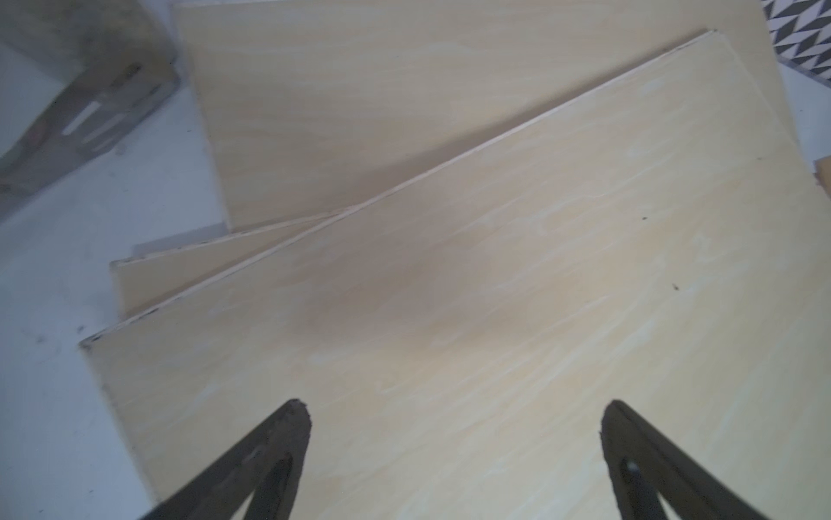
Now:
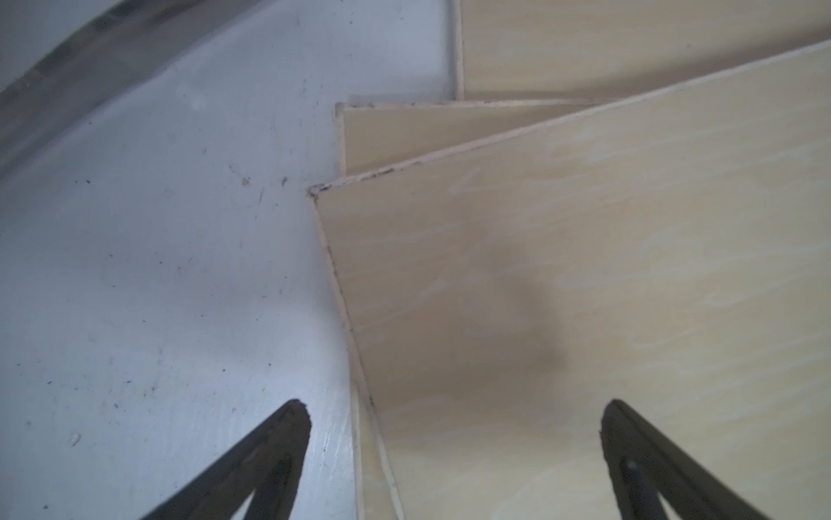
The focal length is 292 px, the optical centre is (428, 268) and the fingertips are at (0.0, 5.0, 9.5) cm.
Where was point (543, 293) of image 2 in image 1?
[301, 371]
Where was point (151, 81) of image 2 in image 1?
out of view
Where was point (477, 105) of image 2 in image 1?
[236, 236]
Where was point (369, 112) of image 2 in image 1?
[141, 263]
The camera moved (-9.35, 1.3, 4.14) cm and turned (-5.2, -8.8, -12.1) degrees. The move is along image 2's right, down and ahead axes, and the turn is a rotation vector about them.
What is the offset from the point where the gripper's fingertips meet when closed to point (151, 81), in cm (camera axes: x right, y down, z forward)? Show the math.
In image 1: out of view, so can't triangulate
Depth ≈ 13.0 cm
Right of the camera ≈ -12.5 cm
Down from the camera ≈ -7.8 cm
From the fingertips = (right, down, depth) - fingertips = (-12.5, -7.8, 13.0) - (0.0, 5.0, 9.5) = (-12.5, -12.8, 3.5) cm
Between the fingers? no
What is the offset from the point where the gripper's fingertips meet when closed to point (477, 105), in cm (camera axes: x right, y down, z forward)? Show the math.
In image 1: (236, 236)
Lens distortion: small
With the camera's turn undone = (236, 236) rotated by (5.2, 8.8, 12.1) degrees = (304, 180)
Shift in x = 304 - 477 = -173 px
Pixels from centre = 304 - 428 = -124 px
Depth = (focal length × move right - pixels from centre × move ahead) / shift = (292 × (-9.35) - (-124) × 4.14) / (-173) = (-2730.2 - (-513.36)) / (-173) = -2216.84 / (-173) = 12.8 cm
Right of the camera ≈ 2.1 cm
Down from the camera ≈ -6.7 cm
From the fingertips = (right, down, depth) - fingertips = (2.1, -6.7, 12.8) - (0.0, 5.0, 9.5) = (2.1, -11.7, 3.3) cm
Between the fingers? no
